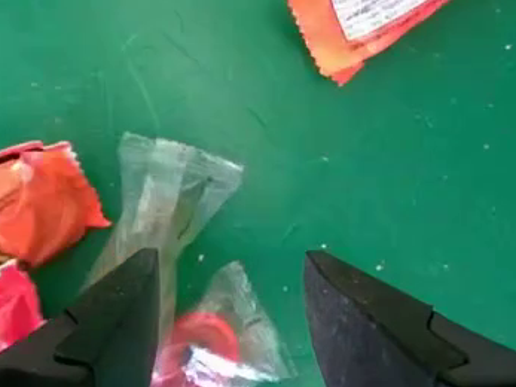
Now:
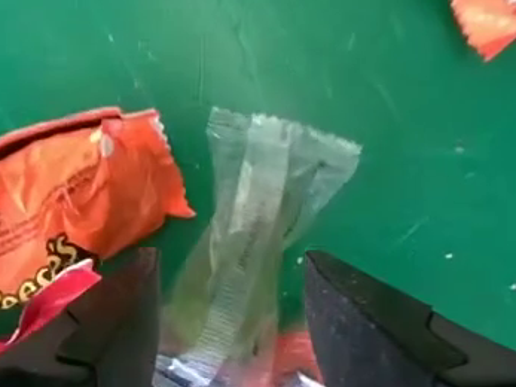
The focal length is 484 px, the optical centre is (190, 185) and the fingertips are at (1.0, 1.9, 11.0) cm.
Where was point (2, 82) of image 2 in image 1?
out of view
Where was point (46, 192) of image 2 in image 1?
out of view
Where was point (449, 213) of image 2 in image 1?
[320, 211]
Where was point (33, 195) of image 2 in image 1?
out of view
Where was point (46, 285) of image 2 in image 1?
out of view
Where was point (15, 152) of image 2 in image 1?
out of view
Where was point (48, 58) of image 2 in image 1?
out of view
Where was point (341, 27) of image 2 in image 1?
[220, 64]
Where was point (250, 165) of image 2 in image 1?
[151, 180]
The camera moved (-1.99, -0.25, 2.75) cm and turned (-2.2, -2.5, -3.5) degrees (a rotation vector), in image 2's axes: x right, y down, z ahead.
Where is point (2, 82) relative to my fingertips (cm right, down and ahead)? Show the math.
Same point in image 1: out of view, so can't triangulate
Estimated depth ≈ 12.4 cm
Right of the camera = (x - centre x) · depth / focal length = (2 - 190) · 12.4 / 484 = -4.8 cm
Down from the camera = (y - centre y) · depth / focal length = (82 - 185) · 12.4 / 484 = -2.6 cm
Offset = (right, down, depth) - fingertips = (-4.8, -2.6, 12.4) - (1.0, 1.9, 11.0) = (-5.8, -4.5, 1.4) cm
If I closed now, would that point be between the fingertips? no
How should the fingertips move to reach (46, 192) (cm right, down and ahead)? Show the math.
Same point in image 1: out of view, so can't triangulate
Estimated depth ≈ 11.0 cm
Right of the camera = (x - centre x) · depth / focal length = (46 - 190) · 11.0 / 484 = -3.3 cm
Down from the camera = (y - centre y) · depth / focal length = (192 - 185) · 11.0 / 484 = 0.2 cm
Offset = (right, down, depth) - fingertips = (-3.3, 0.2, 11.0) - (1.0, 1.9, 11.0) = (-4.3, -1.7, 0.0) cm
If I closed now, would that point be between the fingertips? maybe
